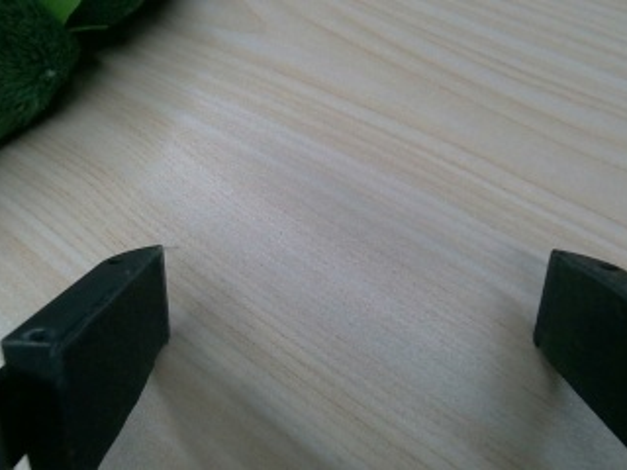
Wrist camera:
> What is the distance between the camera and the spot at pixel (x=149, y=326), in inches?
3.0 inches
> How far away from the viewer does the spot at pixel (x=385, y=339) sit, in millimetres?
100 millimetres
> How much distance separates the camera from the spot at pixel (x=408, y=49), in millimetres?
147 millimetres
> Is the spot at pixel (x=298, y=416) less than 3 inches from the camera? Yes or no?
No
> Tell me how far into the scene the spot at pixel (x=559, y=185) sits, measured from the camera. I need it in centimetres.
12.1 centimetres
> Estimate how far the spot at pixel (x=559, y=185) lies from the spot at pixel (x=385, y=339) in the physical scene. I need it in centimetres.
6.9 centimetres
